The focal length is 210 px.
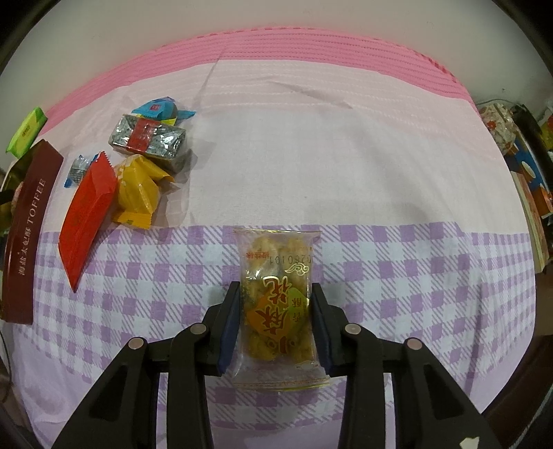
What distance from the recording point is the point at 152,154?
12.7cm

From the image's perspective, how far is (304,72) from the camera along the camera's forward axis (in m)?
0.195

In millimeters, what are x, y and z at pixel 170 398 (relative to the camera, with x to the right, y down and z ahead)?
(-30, 48, 42)

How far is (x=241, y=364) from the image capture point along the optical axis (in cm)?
9.8

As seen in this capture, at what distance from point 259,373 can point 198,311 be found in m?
0.050

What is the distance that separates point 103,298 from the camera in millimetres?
112

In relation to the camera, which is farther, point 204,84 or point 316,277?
point 204,84

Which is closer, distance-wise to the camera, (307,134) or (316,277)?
(316,277)

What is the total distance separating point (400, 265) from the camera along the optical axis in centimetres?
12.3

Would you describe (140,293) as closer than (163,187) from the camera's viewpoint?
Yes

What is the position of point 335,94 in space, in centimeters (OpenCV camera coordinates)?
(6.2, -14.5, 18.0)

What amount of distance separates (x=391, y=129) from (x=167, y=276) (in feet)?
0.741

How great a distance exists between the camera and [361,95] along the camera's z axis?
0.600 ft

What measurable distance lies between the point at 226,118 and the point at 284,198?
9.5 cm

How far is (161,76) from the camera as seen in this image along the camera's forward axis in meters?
0.201

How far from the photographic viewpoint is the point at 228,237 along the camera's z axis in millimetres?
128

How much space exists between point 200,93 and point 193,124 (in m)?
0.055
